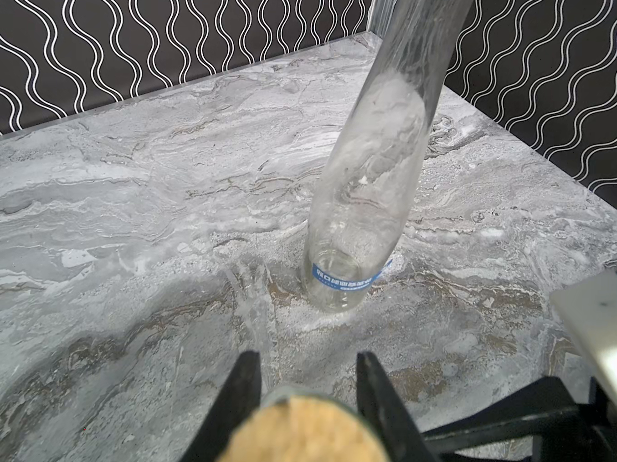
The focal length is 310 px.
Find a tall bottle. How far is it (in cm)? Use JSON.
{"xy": [363, 195], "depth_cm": 19.5}
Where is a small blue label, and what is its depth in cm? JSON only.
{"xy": [341, 285], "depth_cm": 26.3}
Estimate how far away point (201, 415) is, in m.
0.263
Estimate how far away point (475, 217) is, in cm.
42.0
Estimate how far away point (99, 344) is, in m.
0.287
